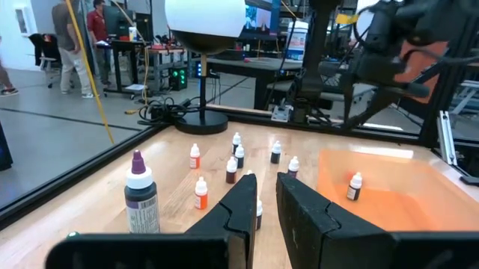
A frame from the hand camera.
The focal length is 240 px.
Prompt: After a 600 millimetres push forward along its pointing axis, is the end effector still shy of the dark food coloring bottle at (232, 167)?
A. Yes B. No
Response: B

Prompt: Estimate the sideways and vertical offset of the small food coloring bottle at (356, 181) from the gripper's line of sight.
A. left: 178 millimetres / down: 149 millimetres B. left: 178 millimetres / up: 149 millimetres C. right: 178 millimetres / up: 149 millimetres D. right: 178 millimetres / down: 149 millimetres
Response: D

Prompt: How far do I shift left or right to line up with the dark food coloring bottle at (232, 167)?
A. left: 27 millimetres B. right: 27 millimetres
Response: A

Prompt: How far ahead of the fingertips, in the direction they point, is the small food coloring bottle at (356, 181)?
A. 78 millimetres B. 455 millimetres C. 140 millimetres D. 252 millimetres
Response: D

